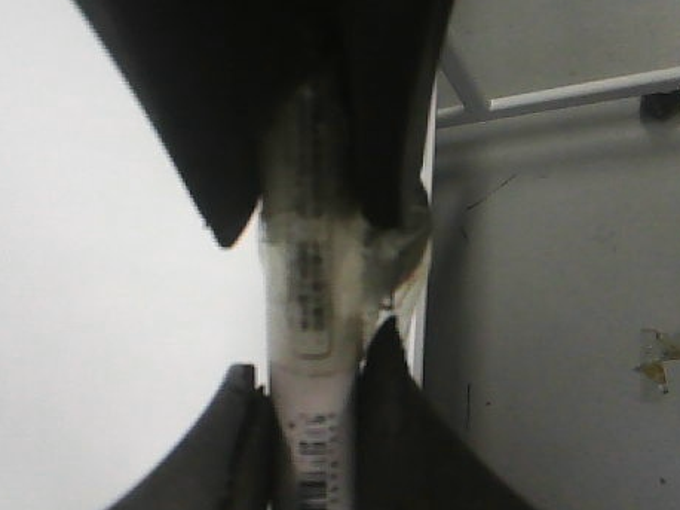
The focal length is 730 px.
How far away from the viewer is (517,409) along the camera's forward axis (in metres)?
1.037

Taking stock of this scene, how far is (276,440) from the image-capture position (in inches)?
4.23

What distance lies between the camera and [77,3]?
3.18 inches

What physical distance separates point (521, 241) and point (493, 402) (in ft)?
0.804

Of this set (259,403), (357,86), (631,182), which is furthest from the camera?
(631,182)

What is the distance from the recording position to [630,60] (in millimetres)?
1142

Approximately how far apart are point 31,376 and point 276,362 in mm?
231

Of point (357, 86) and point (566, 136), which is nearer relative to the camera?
point (357, 86)

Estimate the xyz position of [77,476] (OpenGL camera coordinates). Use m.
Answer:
(-0.109, -0.092, -0.302)

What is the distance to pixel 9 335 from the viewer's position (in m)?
0.300

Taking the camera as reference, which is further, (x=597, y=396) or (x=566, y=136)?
(x=566, y=136)

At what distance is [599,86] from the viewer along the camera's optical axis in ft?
3.629

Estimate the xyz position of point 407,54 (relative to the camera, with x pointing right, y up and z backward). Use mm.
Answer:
(7, 22, -79)

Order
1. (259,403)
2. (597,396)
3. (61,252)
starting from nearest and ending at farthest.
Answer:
(259,403) < (61,252) < (597,396)

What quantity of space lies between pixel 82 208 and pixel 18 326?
0.194 ft

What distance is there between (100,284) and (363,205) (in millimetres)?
250

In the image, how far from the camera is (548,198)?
1.116m

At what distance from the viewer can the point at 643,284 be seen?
101.2cm

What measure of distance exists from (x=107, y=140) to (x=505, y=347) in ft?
2.736

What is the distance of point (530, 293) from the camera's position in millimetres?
1081

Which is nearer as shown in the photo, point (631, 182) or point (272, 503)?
point (272, 503)

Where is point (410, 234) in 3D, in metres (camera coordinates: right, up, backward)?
(0.011, 0.003, -0.110)

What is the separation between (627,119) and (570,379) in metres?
0.399
